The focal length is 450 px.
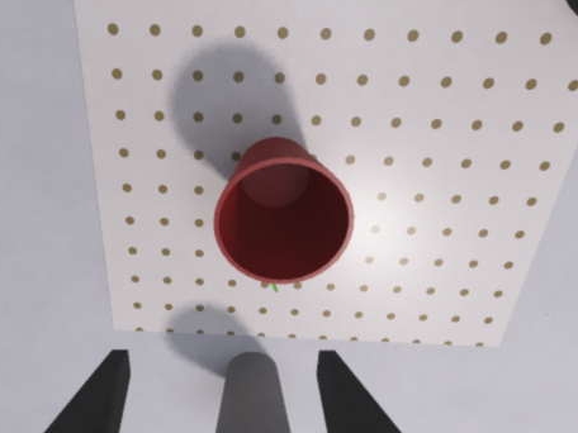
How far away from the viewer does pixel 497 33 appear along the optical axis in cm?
31.1

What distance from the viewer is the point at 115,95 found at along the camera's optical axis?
30.0 centimetres

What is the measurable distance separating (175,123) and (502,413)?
0.416 m

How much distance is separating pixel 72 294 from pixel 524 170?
372 millimetres

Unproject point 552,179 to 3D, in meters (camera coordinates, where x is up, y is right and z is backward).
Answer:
(0.026, 0.187, -0.357)

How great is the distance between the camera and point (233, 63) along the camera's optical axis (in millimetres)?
300

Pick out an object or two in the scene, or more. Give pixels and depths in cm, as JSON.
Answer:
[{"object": "cup", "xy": [283, 214], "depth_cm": 33.2}]

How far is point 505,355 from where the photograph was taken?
16.97 inches

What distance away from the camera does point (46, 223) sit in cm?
33.7

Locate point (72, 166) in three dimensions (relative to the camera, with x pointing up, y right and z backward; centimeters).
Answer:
(3.8, -16.5, -32.1)

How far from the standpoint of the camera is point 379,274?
14.96 inches

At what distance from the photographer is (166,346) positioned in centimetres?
39.9

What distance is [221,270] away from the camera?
1.201ft
